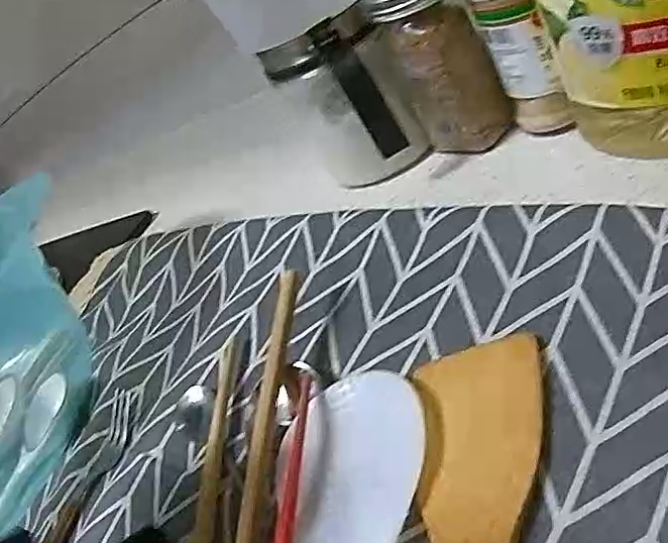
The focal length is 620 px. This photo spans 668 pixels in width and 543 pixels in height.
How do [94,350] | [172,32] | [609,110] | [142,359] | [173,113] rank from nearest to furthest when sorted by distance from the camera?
[609,110], [142,359], [94,350], [172,32], [173,113]

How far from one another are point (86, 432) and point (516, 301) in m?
0.253

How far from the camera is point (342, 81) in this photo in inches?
12.06

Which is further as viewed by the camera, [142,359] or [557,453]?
[142,359]

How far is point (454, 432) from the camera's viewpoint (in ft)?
0.654

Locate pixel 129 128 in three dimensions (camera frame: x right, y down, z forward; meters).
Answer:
(-0.211, -0.156, 0.610)

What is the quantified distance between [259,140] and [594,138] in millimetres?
296

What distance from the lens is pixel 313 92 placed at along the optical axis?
0.337 m

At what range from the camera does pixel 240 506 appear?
0.760 feet

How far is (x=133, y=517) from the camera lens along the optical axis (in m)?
0.262

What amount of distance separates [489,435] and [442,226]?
0.124 m

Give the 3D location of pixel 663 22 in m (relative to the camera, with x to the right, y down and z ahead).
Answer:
(0.127, -0.111, 0.216)

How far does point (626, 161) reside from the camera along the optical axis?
273 mm

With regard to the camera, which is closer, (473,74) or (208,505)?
(208,505)

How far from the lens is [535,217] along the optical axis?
260mm

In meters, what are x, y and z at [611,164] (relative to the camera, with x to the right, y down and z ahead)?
(0.130, -0.058, 0.277)

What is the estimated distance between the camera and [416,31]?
0.302 m

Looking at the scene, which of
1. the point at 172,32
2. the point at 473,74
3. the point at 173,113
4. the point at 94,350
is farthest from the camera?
the point at 173,113

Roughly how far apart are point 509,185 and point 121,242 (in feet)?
1.174

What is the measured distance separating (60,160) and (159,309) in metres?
0.427

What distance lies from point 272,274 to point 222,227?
0.084 meters

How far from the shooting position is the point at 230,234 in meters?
0.399
